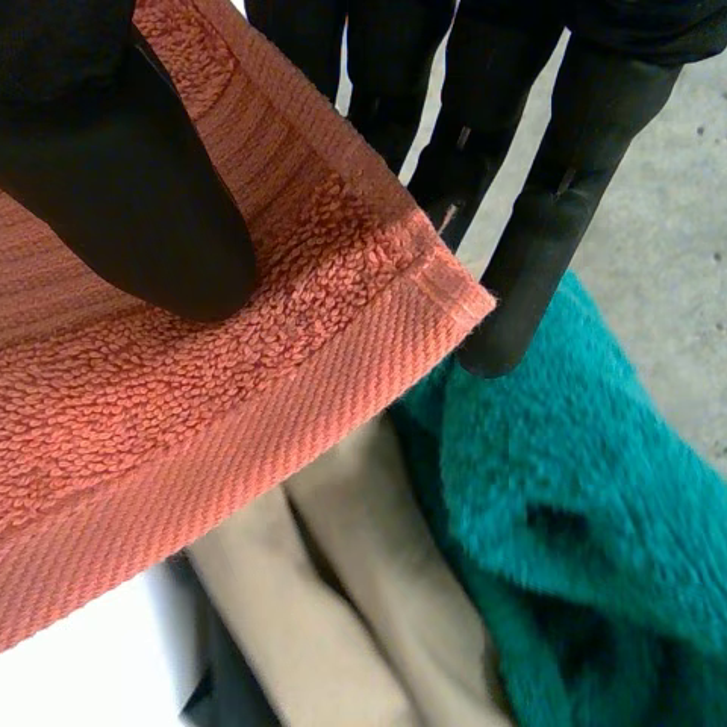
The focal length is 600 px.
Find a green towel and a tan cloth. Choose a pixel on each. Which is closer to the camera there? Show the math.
Green towel: pixel (636, 594), depth ≈ 12.7 cm
Tan cloth: pixel (353, 500), depth ≈ 18.2 cm
Depths: 12.7 < 18.2
Closer: green towel
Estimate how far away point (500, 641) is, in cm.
18.3
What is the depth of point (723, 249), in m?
0.472
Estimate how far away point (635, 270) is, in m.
0.501
